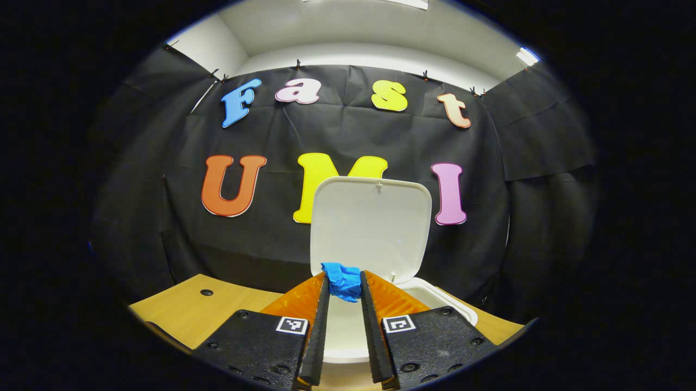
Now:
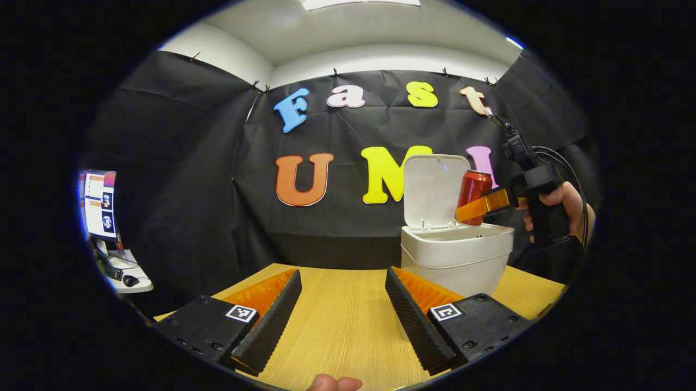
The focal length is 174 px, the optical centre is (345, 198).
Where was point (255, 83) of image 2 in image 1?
[214, 72]
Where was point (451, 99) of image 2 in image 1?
[425, 104]
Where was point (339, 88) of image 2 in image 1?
[295, 81]
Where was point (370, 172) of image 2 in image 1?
[304, 185]
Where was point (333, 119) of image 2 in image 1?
[276, 116]
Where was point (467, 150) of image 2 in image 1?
[433, 167]
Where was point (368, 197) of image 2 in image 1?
[299, 215]
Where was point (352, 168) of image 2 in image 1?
[286, 176]
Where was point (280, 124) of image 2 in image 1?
[222, 117]
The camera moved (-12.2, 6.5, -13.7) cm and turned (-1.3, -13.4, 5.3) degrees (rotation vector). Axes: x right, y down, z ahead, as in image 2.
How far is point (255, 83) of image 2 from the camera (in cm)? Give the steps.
Match in image 1: (214, 72)
Lens distortion: too large to triangulate
Estimated depth ≈ 83.2 cm
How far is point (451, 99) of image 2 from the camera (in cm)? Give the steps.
Match in image 1: (425, 104)
Lens distortion: too large to triangulate
Estimated depth ≈ 73.7 cm
